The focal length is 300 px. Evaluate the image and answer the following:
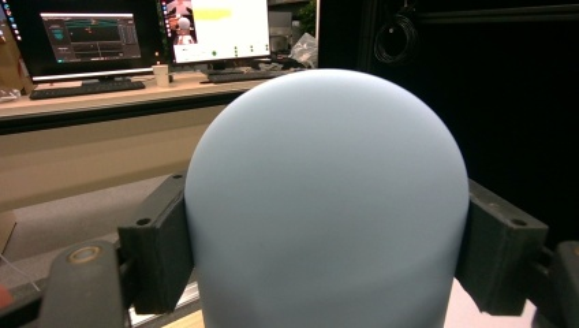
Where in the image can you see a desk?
[103,99]

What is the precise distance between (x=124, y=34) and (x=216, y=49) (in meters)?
0.50

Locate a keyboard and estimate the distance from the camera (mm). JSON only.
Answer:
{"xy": [85, 86], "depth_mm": 1471}

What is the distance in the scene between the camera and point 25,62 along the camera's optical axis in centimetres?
141.4

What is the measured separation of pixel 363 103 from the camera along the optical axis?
73 millimetres

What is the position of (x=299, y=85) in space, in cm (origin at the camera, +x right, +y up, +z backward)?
(0.3, 2.0, -7.5)

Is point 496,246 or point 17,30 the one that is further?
point 17,30

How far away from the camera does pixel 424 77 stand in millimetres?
1121

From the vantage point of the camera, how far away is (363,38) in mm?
1232

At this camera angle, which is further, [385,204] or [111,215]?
[111,215]

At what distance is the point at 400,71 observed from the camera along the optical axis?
1.20m

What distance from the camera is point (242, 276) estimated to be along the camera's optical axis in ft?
0.24

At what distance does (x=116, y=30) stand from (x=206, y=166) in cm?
184.7

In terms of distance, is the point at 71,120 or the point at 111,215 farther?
the point at 111,215

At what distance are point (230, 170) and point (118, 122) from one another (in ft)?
5.04

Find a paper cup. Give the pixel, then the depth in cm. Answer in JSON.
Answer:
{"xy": [161, 75], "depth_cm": 151.3}

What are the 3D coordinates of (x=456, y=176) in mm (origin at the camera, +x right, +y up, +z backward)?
(43, -3, -75)

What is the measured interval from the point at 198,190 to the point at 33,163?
161.1 centimetres

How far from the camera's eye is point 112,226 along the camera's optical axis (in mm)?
1761

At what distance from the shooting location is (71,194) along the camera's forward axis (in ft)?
4.57
